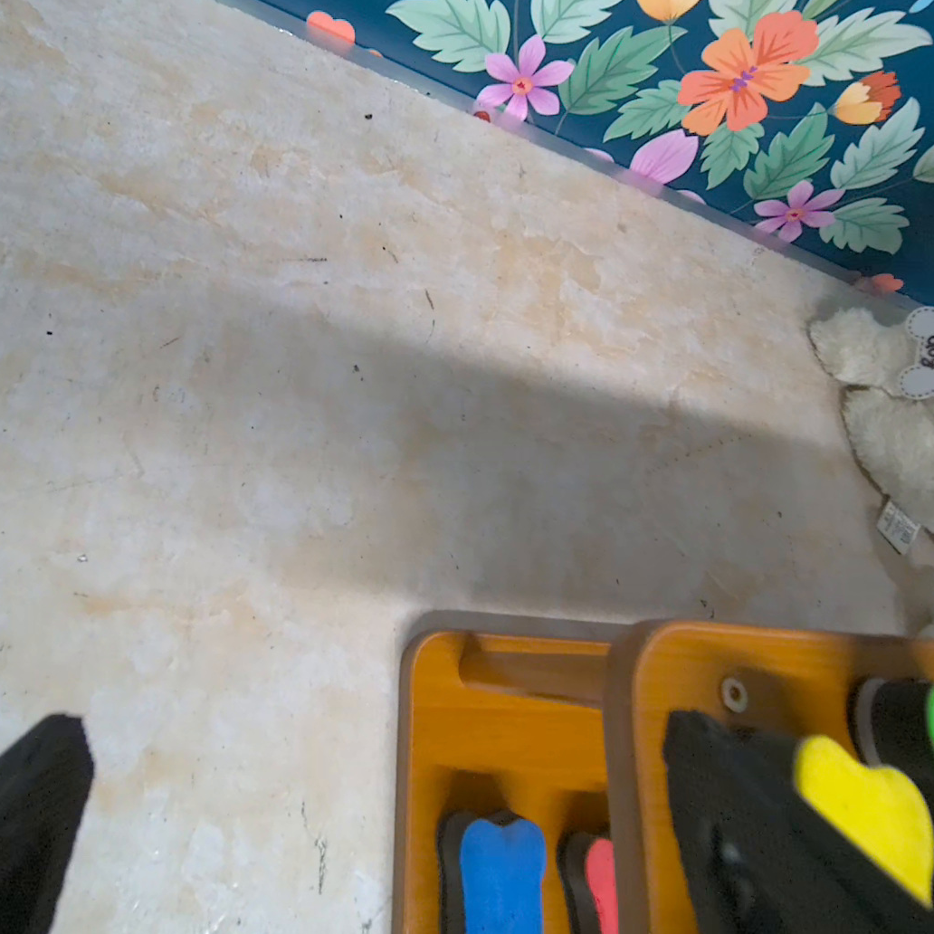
Sideways and up-down adjustment to point the claw at the yellow eraser at [864, 801] in cm? Answer: 10.1 cm right, 4.1 cm down.
how far forward must the claw go to be level with the yellow eraser at [864, 801]
Give it in cm. Answer: 1.6 cm.
